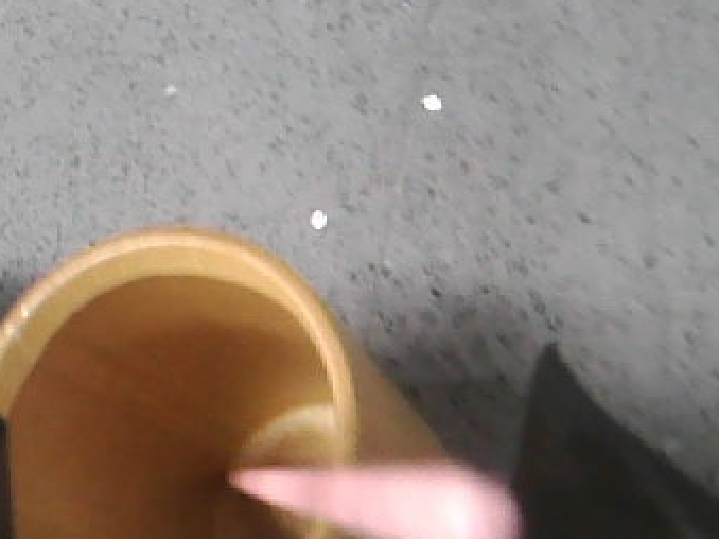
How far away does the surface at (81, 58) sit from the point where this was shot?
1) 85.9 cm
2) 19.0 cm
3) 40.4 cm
3
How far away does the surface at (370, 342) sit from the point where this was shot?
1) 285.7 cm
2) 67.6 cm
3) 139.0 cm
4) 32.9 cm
4
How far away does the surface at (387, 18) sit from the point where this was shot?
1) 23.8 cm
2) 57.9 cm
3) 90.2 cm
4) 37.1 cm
4
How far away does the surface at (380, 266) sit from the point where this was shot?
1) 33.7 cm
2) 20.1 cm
1
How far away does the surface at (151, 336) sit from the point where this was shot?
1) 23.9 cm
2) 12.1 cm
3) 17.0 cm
1
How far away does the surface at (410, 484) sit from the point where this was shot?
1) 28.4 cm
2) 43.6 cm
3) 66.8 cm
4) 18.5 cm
4
